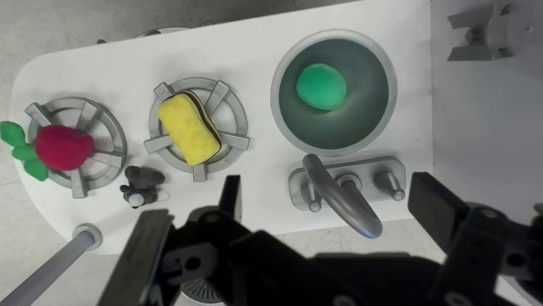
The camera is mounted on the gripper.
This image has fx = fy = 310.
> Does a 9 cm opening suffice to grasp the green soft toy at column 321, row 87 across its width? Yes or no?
Yes
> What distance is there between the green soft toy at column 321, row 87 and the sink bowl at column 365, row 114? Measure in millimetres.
approx 69 mm
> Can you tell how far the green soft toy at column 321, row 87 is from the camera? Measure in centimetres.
It's about 41.4 cm away.
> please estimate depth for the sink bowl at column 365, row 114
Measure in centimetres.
Depth: 41.7 cm.
